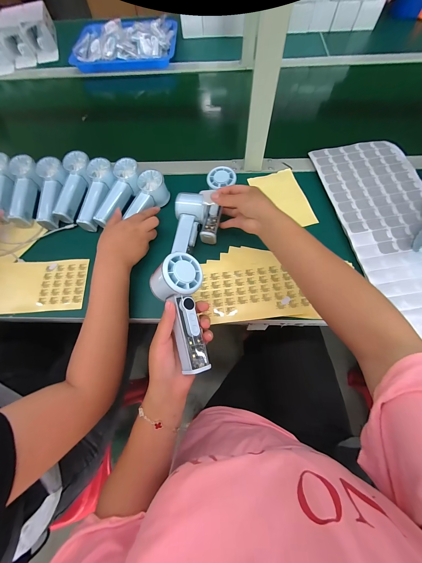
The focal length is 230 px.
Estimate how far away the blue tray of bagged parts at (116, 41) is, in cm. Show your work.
Endpoints: (72, 47), (175, 42)
True size ≈ 33.2 cm
Apparent size = √((175 - 72)² + (47 - 42)²) = 103 px
Distance from the camera = focal length · true size / apparent size = 230 · 33.2 / 103 = 74.1 cm
